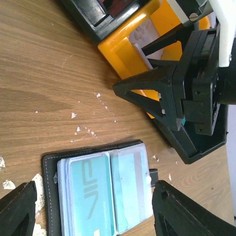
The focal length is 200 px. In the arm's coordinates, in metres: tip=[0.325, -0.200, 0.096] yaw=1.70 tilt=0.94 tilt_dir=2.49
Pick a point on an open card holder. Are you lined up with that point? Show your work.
Open card holder: pixel (50, 202)
Spot straight below the gripper: (18, 180)
Error right in the image ≈ 0.027 m
Error up in the image ≈ -0.020 m
Image right, in the arm's axes = (cos(yaw), sin(yaw)) = (cos(1.70), sin(1.70)) = (-0.129, 0.992)
Image up, in the arm's axes = (-sin(yaw), cos(yaw)) = (-0.992, -0.129)
Move = error right * image right + error up * image up = 0.027 * (-0.129, 0.992) + (-0.020) * (-0.992, -0.129) = (0.016, 0.029) m
Target = tip + move = (0.325, -0.200) + (0.016, 0.029) = (0.341, -0.171) m
Distance to move = sqrt(0.016^2 + 0.029^2) = 0.033 m
Lined up (within 0.02 m)? 0.033 >= 0.02, so no
